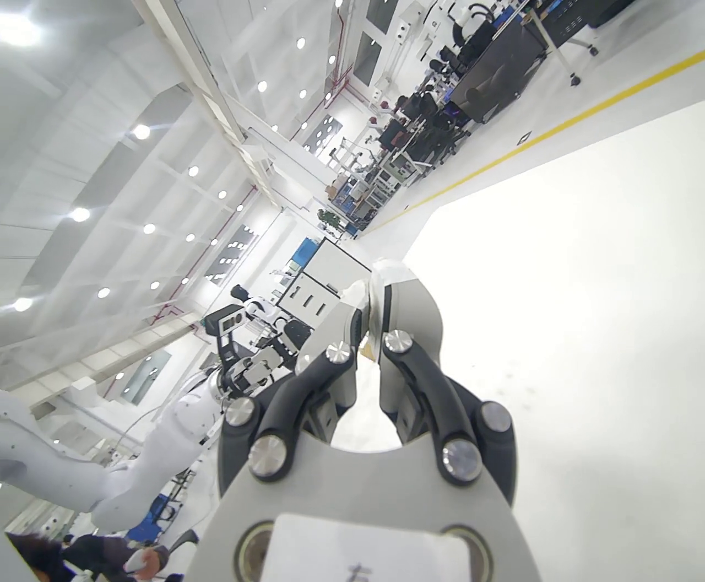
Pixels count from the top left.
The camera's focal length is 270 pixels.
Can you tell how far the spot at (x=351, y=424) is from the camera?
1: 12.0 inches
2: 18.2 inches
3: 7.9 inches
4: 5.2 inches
2: 18.2 inches
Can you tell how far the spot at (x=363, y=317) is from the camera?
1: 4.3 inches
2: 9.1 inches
1: 4.3 inches
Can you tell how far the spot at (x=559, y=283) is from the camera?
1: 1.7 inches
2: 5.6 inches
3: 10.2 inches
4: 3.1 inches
3: 10.2 inches
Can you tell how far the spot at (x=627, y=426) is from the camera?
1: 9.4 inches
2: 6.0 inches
2: 6.0 inches
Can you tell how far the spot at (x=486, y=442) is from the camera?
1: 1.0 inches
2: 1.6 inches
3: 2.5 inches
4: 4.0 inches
3: 2.5 inches
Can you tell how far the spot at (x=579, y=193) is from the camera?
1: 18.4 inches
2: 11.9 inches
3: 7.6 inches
2: 11.9 inches
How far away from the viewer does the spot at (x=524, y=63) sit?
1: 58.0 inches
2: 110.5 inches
2: 110.5 inches
